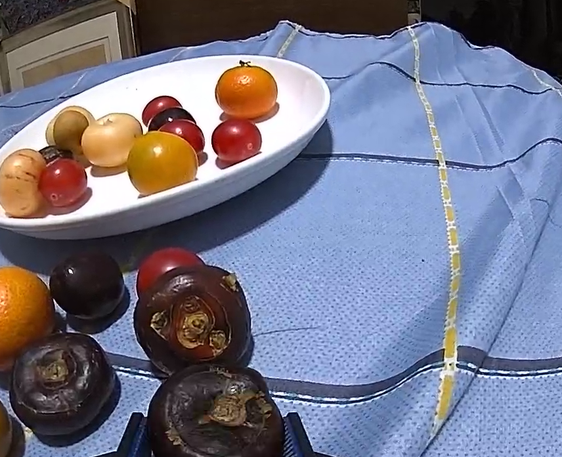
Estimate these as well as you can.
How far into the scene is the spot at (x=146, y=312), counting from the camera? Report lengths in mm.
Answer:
130
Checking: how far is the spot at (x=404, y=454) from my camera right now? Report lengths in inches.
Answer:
3.9
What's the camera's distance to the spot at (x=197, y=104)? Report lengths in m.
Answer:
0.334
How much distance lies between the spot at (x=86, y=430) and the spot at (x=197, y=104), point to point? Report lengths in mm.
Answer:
278
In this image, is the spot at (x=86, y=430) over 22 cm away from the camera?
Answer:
no
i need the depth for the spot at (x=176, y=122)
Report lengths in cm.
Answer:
24.2
